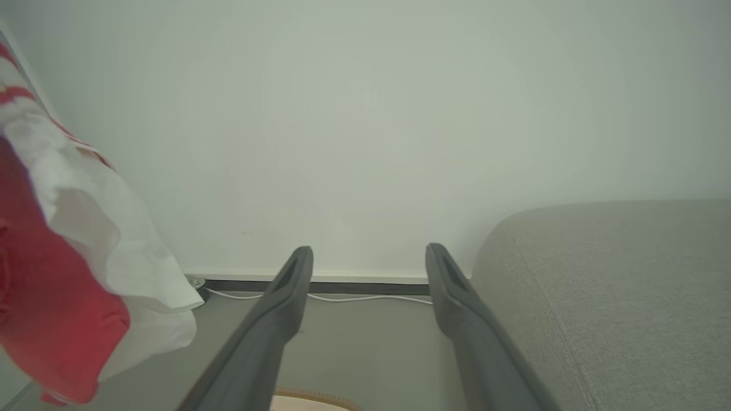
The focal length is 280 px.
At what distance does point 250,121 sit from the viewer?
58.4cm

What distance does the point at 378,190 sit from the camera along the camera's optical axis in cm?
62.9

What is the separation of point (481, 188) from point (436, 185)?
9.3cm

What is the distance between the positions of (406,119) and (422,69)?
0.281 ft

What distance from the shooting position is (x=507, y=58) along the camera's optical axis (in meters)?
0.457

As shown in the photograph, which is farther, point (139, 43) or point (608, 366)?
point (139, 43)

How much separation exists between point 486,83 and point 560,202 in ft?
0.977

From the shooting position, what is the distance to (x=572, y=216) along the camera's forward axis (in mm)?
397

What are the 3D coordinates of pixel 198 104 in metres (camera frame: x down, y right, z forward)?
(-0.255, -0.343, 0.580)

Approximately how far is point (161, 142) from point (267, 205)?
0.275 meters

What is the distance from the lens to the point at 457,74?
18.98 inches

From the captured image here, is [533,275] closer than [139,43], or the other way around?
[533,275]

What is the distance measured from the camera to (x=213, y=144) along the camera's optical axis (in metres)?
0.625

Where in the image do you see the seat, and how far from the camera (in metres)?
(617, 297), 0.261 metres

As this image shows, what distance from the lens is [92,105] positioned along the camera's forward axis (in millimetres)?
614

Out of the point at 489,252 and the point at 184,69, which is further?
the point at 184,69

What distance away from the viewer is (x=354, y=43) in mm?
480

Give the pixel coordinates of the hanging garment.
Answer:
(68, 274)

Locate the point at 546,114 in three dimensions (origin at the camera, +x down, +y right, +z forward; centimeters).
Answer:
(-20.1, 32.6, 49.4)
